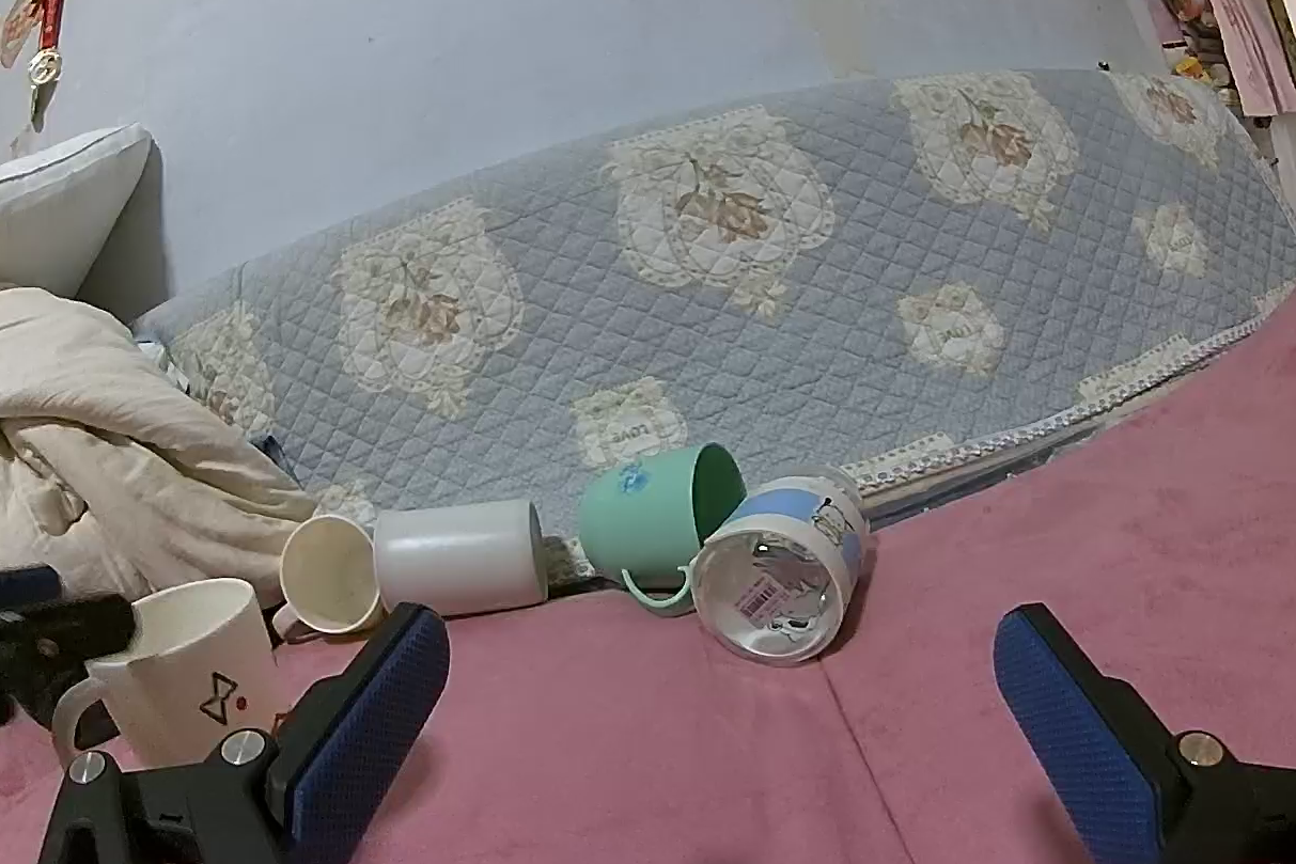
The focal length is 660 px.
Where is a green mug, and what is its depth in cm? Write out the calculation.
Position in the image: (649, 514)
Endpoints: (621, 582), (686, 447)
Apparent size = sqrt((686 - 621)^2 + (582 - 447)^2) = 150 px
True size ≈ 9.3 cm
Depth = focal length * true size / apparent size = 660 * 9.3 / 150 = 40.9 cm
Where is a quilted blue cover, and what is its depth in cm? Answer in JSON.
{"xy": [910, 277], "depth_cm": 55.7}
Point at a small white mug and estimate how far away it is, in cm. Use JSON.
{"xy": [458, 562], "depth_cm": 39.3}
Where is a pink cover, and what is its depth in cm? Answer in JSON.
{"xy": [649, 855], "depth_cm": 18.8}
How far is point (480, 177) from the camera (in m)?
0.574
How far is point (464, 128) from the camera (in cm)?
62.4
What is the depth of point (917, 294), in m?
0.554
